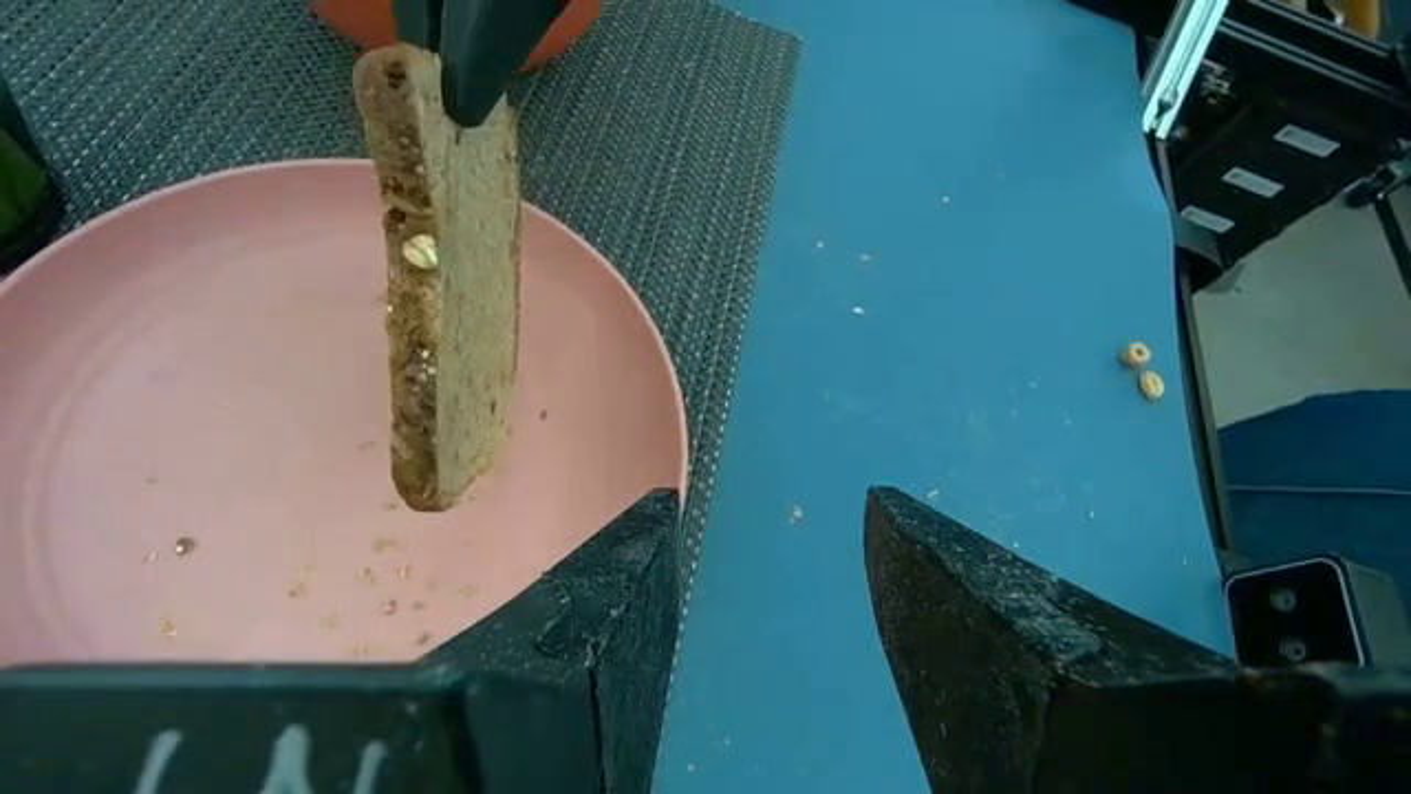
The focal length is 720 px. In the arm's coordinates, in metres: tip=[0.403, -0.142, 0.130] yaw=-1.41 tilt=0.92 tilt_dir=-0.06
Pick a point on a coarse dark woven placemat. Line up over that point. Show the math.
Coarse dark woven placemat: at (173, 91)
Where the gripper would land: (629, 674)
Error right in the image ~ -0.189 m
Error up in the image ~ 0.201 m
Image right, in the arm's axes = (cos(yaw), sin(yaw)) = (cos(-1.41), sin(-1.41)) = (0.160, -0.987)
Image up, in the arm's axes = (-sin(yaw), cos(yaw)) = (0.987, 0.160)
Move = error right * image right + error up * image up = -0.189 * (0.160, -0.987) + 0.201 * (0.987, 0.160) = (0.168, 0.219) m
New position = tip + move = (0.403, -0.142) + (0.168, 0.219) = (0.571, 0.077) m
Length of the move = sqrt(0.168**2 + 0.219**2) = 0.276 m
Lined up before moving (within 0.02 m)? 0.276 >= 0.02, so no
